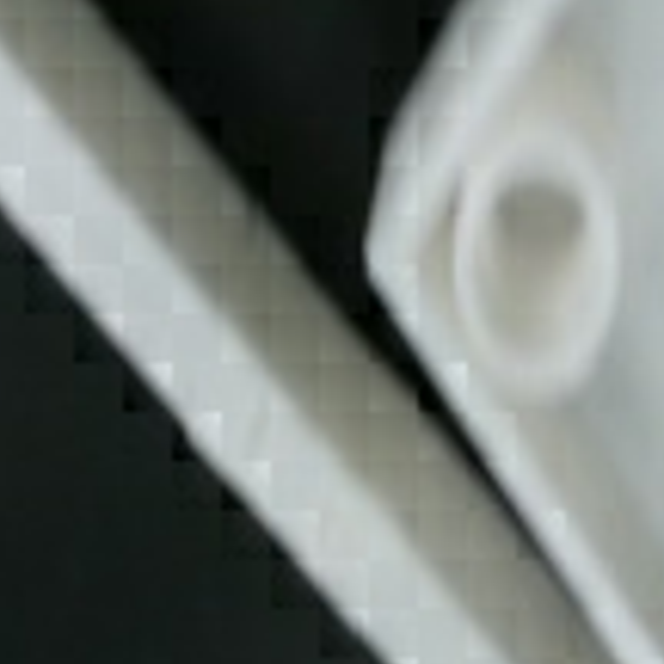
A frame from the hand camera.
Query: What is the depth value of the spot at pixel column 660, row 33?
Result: 20.5 centimeters
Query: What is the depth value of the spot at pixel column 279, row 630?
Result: 28.3 centimeters
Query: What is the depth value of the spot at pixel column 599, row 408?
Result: 23.5 centimeters
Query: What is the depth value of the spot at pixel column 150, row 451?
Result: 27.3 centimeters
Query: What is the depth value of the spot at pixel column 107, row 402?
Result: 27.1 centimeters
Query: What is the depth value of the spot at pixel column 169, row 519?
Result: 27.9 centimeters
